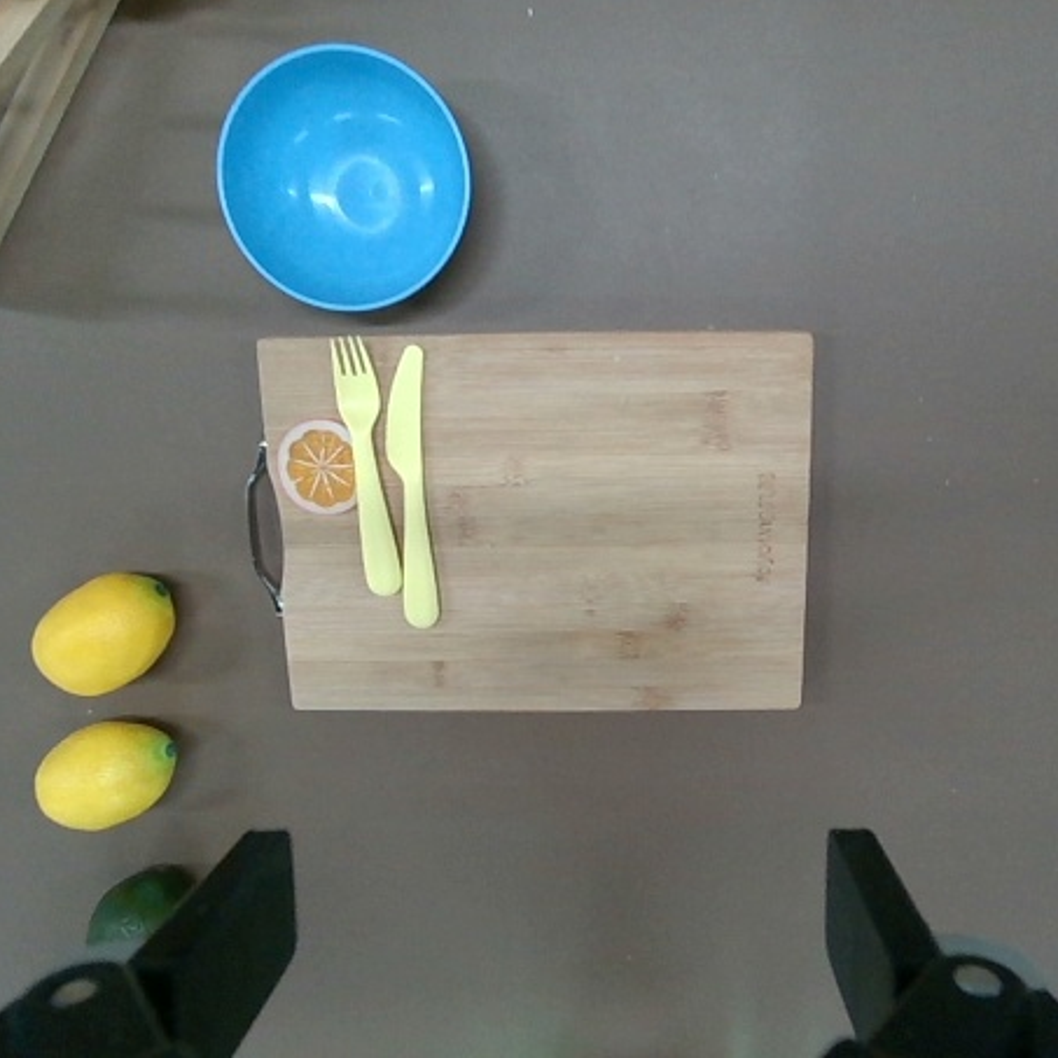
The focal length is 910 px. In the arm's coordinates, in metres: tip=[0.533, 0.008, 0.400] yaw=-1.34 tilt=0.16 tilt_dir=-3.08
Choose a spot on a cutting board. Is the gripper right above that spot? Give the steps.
Cutting board: at (620, 475)
Where the gripper would land: (619, 449)
Gap right in the image ≈ 0.000 m
Gap up in the image ≈ -0.016 m
Image right, in the arm's axes = (cos(yaw), sin(yaw)) = (cos(-1.34), sin(-1.34)) = (0.229, -0.973)
Image up, in the arm's axes = (-sin(yaw), cos(yaw)) = (0.973, 0.229)
Move = gap right * image right + gap up * image up = 0.000 * (0.229, -0.973) + (-0.016) * (0.973, 0.229) = (-0.016, -0.004) m
New position = tip + move = (0.533, 0.008) + (-0.016, -0.004) = (0.517, 0.004) m
Length of the move = sqrt((-0.016)^2 + (-0.004)^2) = 0.016 m
Lined up (within 0.02 m)? 0.016 < 0.02, so yes
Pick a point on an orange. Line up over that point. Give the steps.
Orange: at (318, 484)
Where the gripper would land: (619, 449)
Gap right in the image ≈ -0.182 m
Gap up in the image ≈ -0.018 m
Image right, in the arm's axes = (cos(yaw), sin(yaw)) = (cos(-1.34), sin(-1.34)) = (0.229, -0.973)
Image up, in the arm's axes = (-sin(yaw), cos(yaw)) = (0.973, 0.229)
Move = gap right * image right + gap up * image up = -0.182 * (0.229, -0.973) + (-0.018) * (0.973, 0.229) = (-0.059, 0.173) m
New position = tip + move = (0.533, 0.008) + (-0.059, 0.173) = (0.474, 0.181) m
Length of the move = sqrt((-0.059)^2 + 0.173^2) = 0.183 m
Lined up before moving (within 0.02 m)? 0.183 >= 0.02, so no
